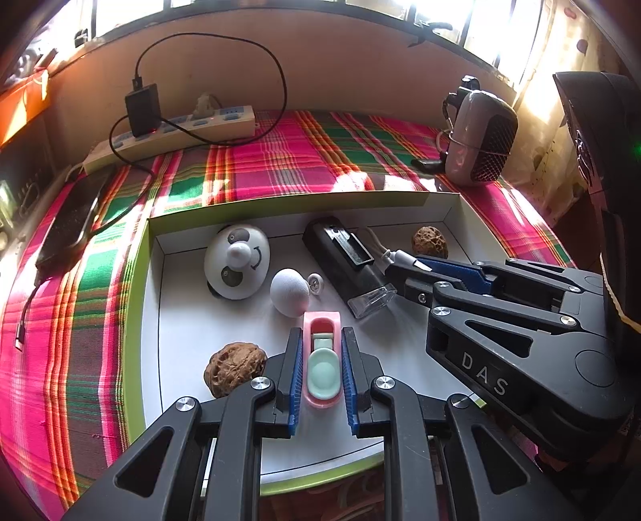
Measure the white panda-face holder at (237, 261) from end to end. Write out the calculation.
True size ≈ 4.3 cm
Opposite edges: (234, 299), (239, 224)
Size in the image = √((239 − 234)² + (299 − 224)²) = 75 px
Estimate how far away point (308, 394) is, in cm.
10.1
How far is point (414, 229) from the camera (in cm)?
19.5
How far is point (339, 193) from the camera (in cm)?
15.4
